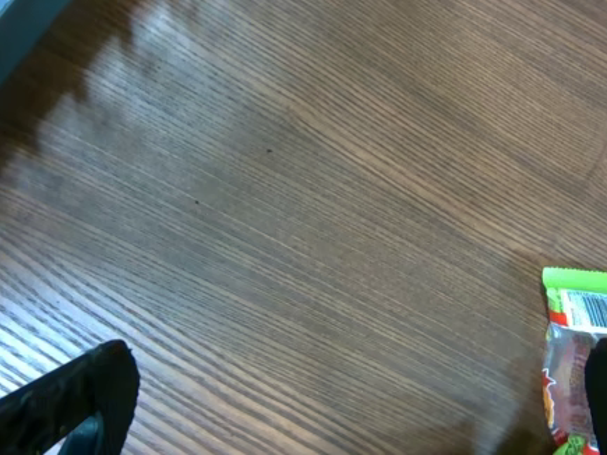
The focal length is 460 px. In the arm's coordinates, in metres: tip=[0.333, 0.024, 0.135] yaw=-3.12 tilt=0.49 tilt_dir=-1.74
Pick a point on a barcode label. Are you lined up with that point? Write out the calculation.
Barcode label: at (593, 310)
Going straight down, the gripper lands at: (332, 275)
Offset right in the image ≈ 0.148 m
Offset up in the image ≈ -0.020 m
Image right, in the arm's axes = (cos(yaw), sin(yaw)) = (cos(-3.12), sin(-3.12)) = (-1.000, -0.022)
Image up, in the arm's axes = (-sin(yaw), cos(yaw)) = (0.022, -1.000)
Move = offset right · image right + offset up · image up = 0.148 · (-1.000, -0.022) + (-0.020) · (0.022, -1.000) = (-0.148, 0.017) m
Target = tip + move = (0.333, 0.024) + (-0.148, 0.017) = (0.185, 0.041) m
Length of the move = √((-0.148)² + 0.017²) = 0.149 m
Lined up (within 0.02 m)? 0.149 ≥ 0.02, so no
